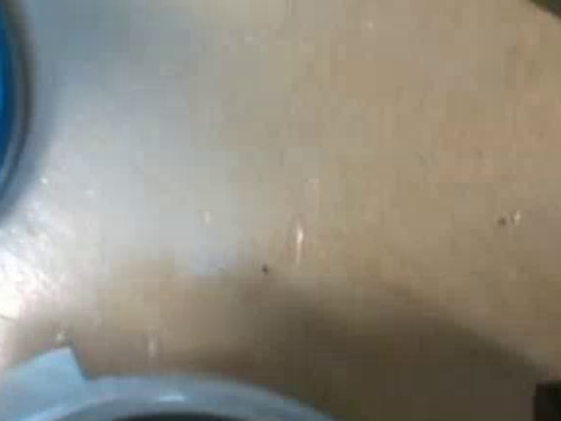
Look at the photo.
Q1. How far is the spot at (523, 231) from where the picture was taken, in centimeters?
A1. 14.2 centimeters

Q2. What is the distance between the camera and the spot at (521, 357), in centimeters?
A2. 14.3 centimeters

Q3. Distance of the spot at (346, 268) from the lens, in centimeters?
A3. 14.4 centimeters

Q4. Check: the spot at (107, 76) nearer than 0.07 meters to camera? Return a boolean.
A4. false

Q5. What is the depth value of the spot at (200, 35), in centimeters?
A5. 14.3 centimeters

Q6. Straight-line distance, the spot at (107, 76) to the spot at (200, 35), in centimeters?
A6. 1.2 centimeters

